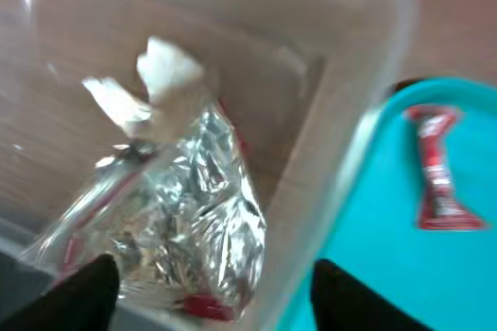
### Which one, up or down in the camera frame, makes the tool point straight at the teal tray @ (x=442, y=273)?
Move the hand down.

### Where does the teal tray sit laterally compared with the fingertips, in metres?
Should be 0.169m right.

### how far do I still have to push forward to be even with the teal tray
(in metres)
Something like 0.096m.

